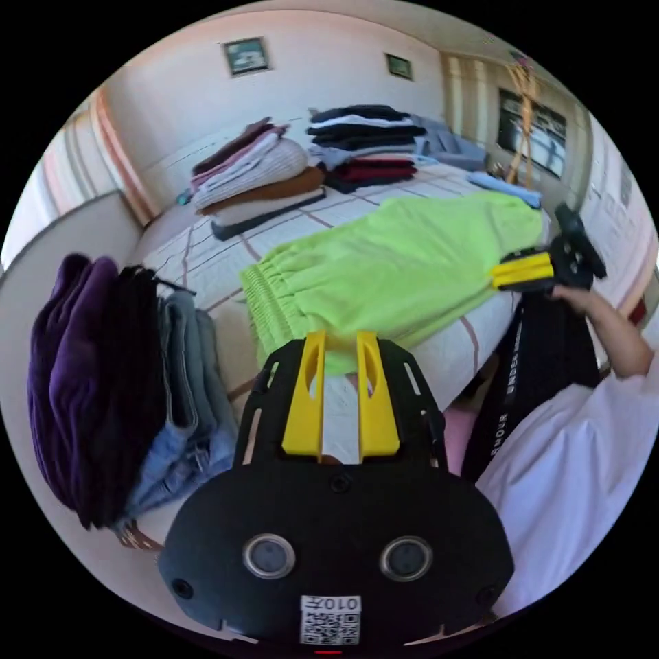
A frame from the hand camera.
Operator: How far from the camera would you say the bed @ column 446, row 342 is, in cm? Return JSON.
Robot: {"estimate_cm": 29.7}
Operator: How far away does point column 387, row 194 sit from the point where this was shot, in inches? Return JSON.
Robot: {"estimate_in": 25.0}
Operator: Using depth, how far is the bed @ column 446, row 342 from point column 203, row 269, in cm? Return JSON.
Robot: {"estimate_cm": 66.7}
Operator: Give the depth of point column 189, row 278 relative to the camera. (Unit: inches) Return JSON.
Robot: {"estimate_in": 19.4}
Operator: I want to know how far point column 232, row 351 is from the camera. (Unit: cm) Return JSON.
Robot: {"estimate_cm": 32.3}
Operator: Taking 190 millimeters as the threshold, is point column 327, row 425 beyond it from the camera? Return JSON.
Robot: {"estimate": true}
